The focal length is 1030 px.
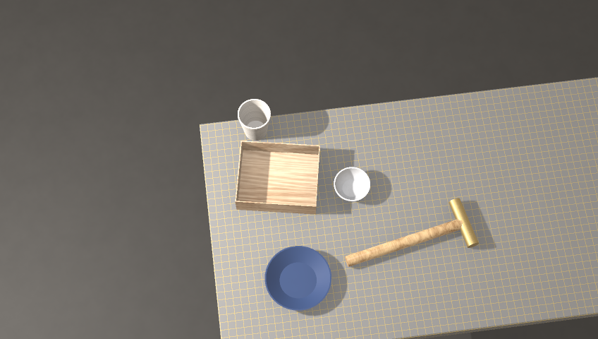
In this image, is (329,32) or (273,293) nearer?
(273,293)

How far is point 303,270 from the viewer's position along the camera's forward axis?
2239mm

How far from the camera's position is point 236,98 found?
3.079 meters

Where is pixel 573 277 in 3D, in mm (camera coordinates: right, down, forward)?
(598, 234, 2234)

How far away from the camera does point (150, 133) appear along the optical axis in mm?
3038

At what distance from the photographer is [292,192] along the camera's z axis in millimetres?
2308

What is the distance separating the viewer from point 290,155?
2.342m

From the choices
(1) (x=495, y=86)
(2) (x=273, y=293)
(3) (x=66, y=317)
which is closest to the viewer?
(2) (x=273, y=293)

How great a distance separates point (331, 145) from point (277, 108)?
2.420 ft

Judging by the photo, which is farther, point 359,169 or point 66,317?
point 66,317

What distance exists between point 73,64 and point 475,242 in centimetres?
147.1

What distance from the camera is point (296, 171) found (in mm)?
2326

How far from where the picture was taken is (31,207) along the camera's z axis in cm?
295.3

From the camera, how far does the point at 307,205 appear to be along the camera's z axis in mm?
2243

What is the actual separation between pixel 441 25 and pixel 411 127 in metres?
0.891

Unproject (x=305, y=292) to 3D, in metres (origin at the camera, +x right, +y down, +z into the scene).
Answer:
(0.014, 0.265, 2.220)

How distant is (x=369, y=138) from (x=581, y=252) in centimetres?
53.5
